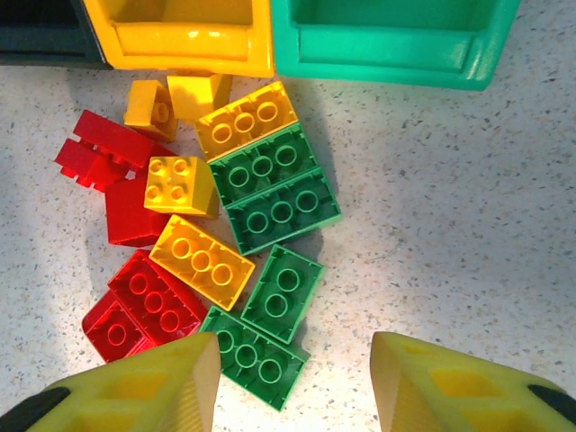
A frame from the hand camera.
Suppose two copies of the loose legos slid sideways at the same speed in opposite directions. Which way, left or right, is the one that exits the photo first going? left
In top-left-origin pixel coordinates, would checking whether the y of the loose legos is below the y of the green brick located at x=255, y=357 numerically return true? yes
